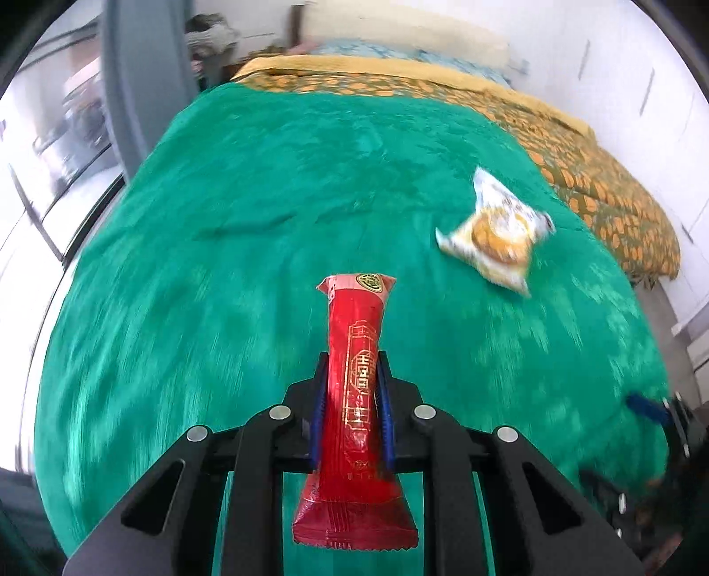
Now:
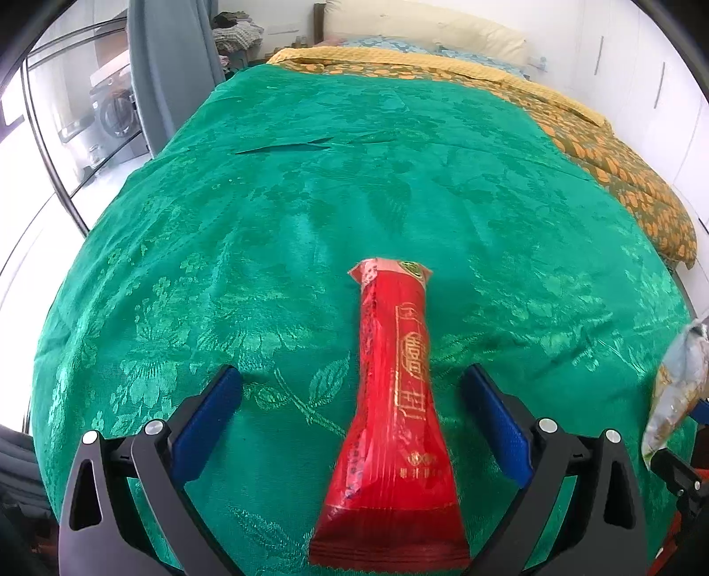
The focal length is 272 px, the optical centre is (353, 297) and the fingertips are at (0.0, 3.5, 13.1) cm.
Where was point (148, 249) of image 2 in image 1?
[115, 373]
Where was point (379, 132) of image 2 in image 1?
[352, 201]
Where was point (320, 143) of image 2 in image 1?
[281, 223]
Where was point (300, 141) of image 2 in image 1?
[259, 218]
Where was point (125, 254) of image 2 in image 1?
[93, 378]
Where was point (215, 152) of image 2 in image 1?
[167, 229]
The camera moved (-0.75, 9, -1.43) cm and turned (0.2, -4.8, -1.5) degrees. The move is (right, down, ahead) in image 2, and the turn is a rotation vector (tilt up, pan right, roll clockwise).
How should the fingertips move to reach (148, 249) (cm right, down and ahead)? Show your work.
Match in image 1: (115, 373)
Lens distortion: too large to triangulate
Depth by eye: about 15.6 cm
Right of the camera: about -15.1 cm
Down from the camera: about -3.5 cm
Offset = (right, down, depth) - fingertips = (-15.1, -3.5, 15.6) - (0.0, 3.5, 13.1) = (-15.1, -7.0, 2.5) cm
Between the fingers? no
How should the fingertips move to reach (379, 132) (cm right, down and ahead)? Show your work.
Match in image 1: (352, 201)
Lens distortion: too large to triangulate
Depth by eye: about 26.3 cm
Right of the camera: about 3.0 cm
Down from the camera: about -18.4 cm
Offset = (right, down, depth) - fingertips = (3.0, -18.4, 26.3) - (0.0, 3.5, 13.1) = (3.0, -21.9, 13.2) cm
Between the fingers? no
